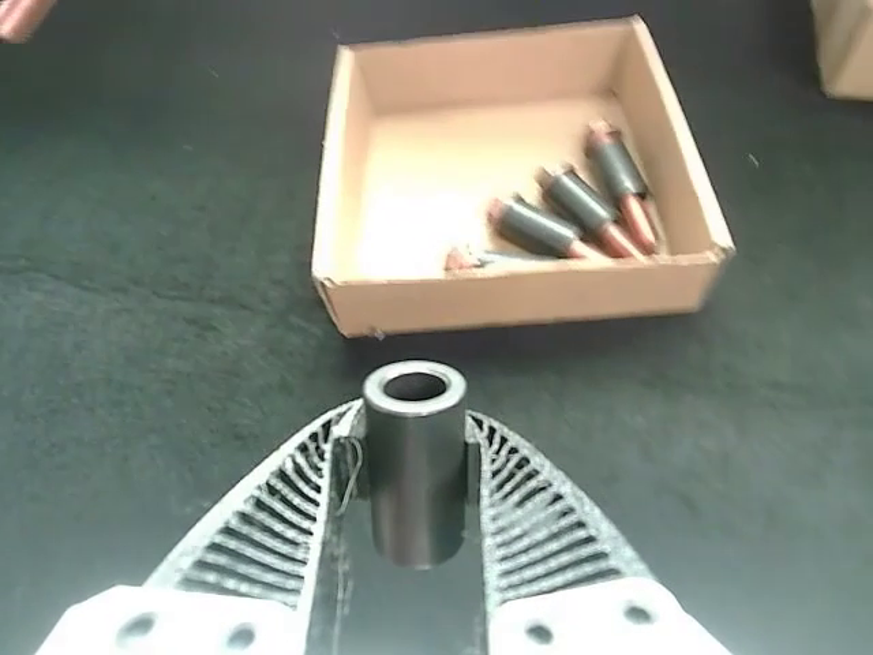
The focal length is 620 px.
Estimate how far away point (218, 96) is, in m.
0.41
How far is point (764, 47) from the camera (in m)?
0.37
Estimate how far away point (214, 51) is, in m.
0.44
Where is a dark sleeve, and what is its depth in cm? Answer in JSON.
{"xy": [415, 470], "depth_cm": 11.5}
